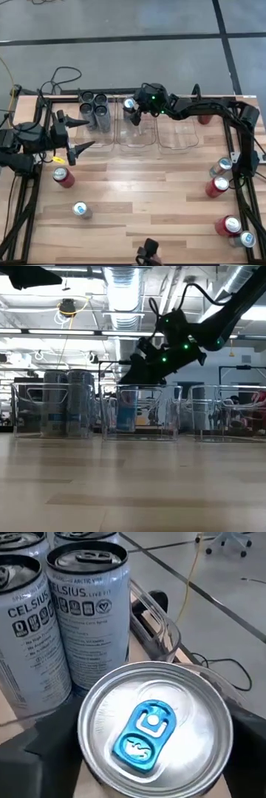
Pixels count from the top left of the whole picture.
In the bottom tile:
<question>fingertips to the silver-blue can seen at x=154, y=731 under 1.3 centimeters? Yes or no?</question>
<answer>No.</answer>
